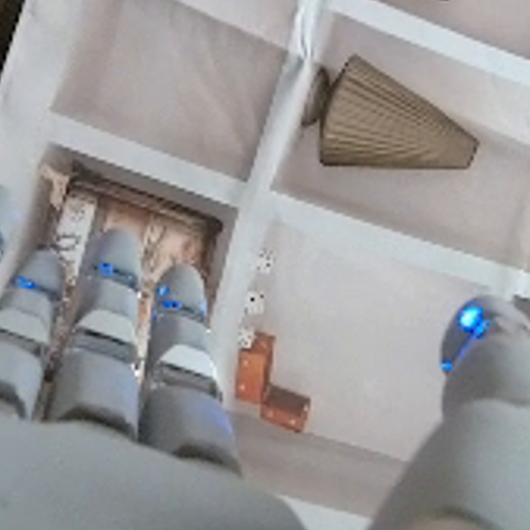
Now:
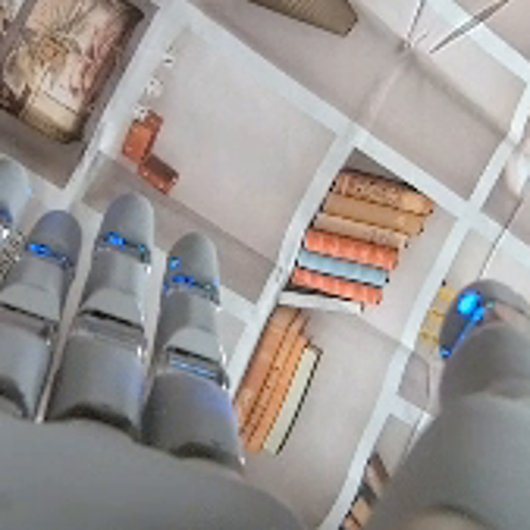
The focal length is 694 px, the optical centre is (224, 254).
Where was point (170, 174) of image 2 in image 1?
[300, 402]
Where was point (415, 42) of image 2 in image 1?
out of view
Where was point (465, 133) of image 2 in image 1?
out of view
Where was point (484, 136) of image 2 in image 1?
out of view
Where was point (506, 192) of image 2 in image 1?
out of view
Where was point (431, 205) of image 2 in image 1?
out of view
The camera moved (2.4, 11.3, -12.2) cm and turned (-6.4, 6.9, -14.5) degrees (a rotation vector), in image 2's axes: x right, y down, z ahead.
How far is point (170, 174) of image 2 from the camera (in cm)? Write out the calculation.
Same point in image 1: (300, 402)
Lens distortion: small, but non-square pixels can throw off triangulation
Depth ≈ 62.7 cm
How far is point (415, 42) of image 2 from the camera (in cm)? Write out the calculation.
Same point in image 1: out of view, so can't triangulate
Depth ≈ 67.7 cm
